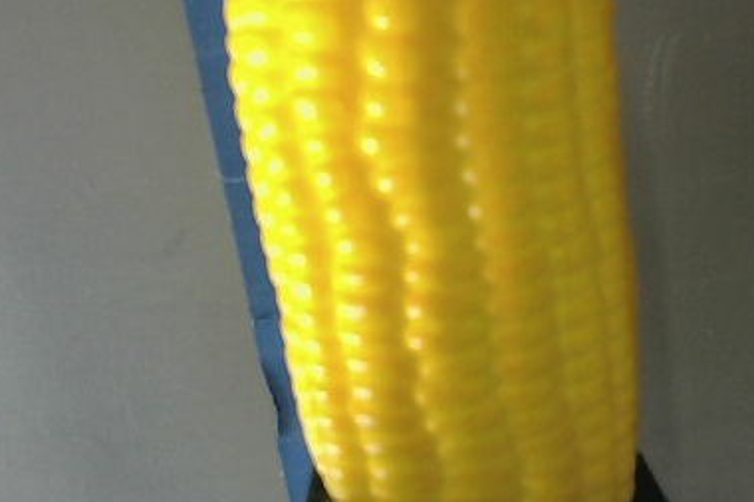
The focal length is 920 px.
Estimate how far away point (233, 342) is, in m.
0.190
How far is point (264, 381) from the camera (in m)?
0.191
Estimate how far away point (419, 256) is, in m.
0.107
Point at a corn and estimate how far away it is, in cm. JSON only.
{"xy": [423, 48], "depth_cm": 10.0}
